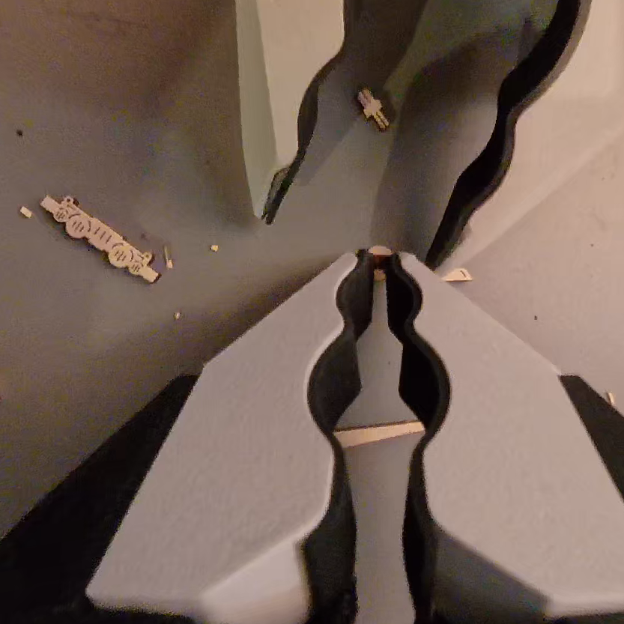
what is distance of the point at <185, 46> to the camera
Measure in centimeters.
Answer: 16.0cm
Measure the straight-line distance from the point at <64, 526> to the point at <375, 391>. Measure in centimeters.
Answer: 9.7cm
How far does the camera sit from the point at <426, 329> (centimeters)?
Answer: 10.3cm
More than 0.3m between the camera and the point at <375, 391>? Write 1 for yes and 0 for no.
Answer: 0
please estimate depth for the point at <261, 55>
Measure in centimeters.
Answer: 11.4cm
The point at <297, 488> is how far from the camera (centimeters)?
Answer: 7.6cm
